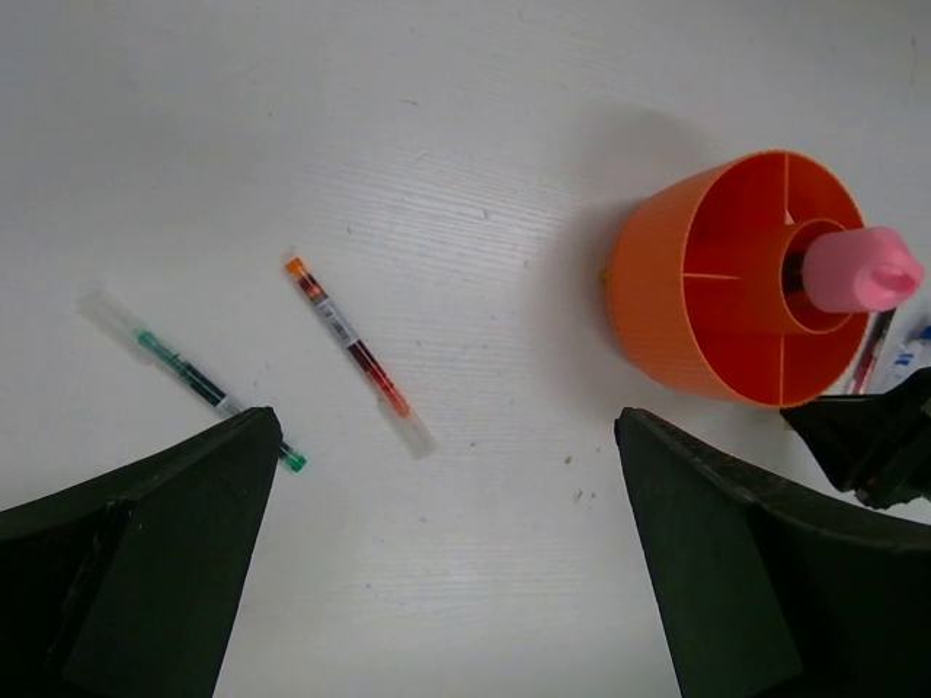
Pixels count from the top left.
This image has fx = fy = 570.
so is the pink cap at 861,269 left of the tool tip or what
Nope.
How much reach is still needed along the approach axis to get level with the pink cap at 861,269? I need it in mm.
Looks like 115 mm.
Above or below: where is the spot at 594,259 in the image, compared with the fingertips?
The spot at 594,259 appears above the fingertips in the image.
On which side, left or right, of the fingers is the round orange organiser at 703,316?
It's right for the round orange organiser at 703,316.
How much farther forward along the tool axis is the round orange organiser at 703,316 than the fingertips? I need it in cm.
Around 15.7 cm to go.
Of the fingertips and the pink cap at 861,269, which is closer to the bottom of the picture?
The fingertips are closer to the bottom edge than the pink cap at 861,269.
